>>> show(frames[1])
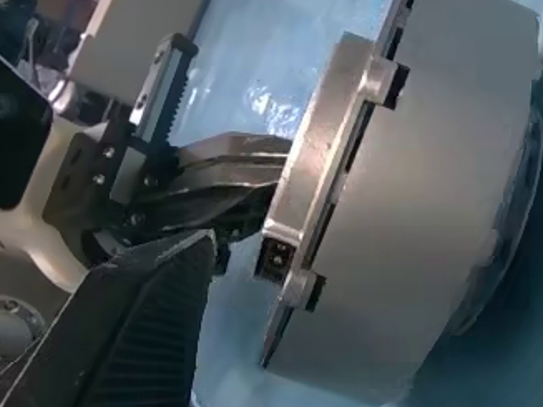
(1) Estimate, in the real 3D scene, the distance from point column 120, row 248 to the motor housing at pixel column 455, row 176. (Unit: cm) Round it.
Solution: about 14 centimeters
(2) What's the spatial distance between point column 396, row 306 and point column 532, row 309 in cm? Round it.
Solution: about 4 centimeters
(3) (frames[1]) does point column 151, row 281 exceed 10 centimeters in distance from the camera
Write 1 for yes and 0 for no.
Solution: 0
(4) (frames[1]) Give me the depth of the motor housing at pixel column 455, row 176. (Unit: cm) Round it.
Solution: about 11 centimeters
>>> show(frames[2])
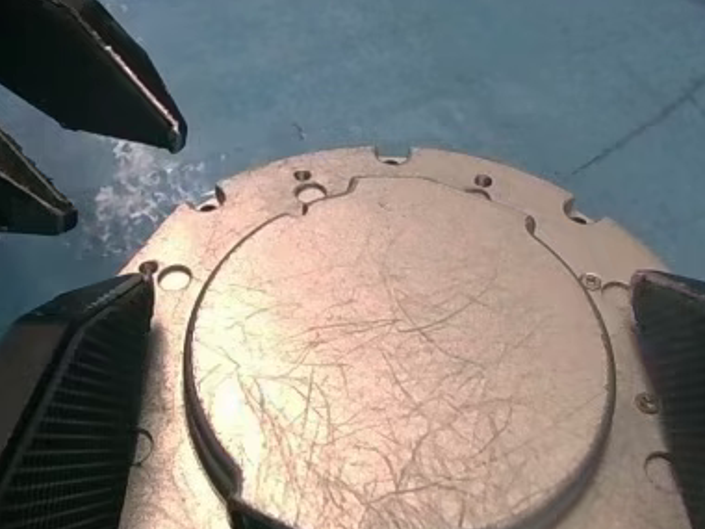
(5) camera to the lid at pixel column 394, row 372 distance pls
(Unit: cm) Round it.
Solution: about 9 centimeters
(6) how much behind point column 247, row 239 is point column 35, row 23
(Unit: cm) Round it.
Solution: about 3 centimeters
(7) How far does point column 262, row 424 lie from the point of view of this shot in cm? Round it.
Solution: about 9 centimeters
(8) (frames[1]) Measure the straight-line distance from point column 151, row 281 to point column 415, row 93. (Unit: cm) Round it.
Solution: about 6 centimeters
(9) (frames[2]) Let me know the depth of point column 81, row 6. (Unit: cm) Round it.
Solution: about 13 centimeters
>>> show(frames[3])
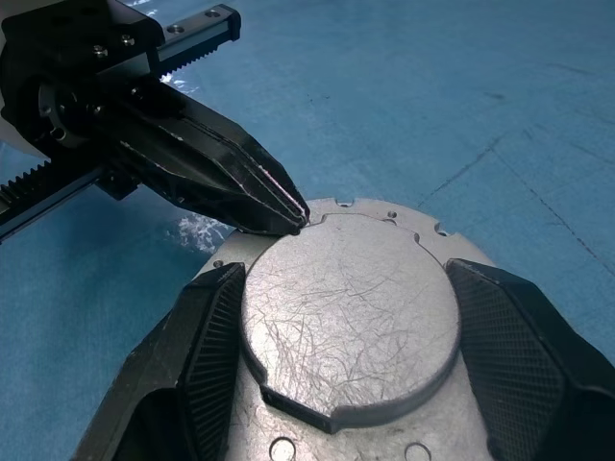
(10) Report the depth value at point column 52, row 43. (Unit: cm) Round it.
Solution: about 10 centimeters
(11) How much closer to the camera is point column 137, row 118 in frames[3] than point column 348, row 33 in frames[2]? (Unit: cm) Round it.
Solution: 12 centimeters
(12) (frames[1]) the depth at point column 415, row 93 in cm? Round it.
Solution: about 12 centimeters
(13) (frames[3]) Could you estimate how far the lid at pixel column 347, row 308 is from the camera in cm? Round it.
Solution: about 9 centimeters
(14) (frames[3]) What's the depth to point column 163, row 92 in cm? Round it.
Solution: about 12 centimeters
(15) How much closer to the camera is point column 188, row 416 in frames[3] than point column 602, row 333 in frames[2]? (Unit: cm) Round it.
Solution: 3 centimeters
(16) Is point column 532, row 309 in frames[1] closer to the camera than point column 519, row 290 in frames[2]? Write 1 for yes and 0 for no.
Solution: 0
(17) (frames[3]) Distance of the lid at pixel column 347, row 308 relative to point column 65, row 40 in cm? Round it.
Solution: about 11 centimeters
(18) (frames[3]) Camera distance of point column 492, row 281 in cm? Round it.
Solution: about 8 centimeters
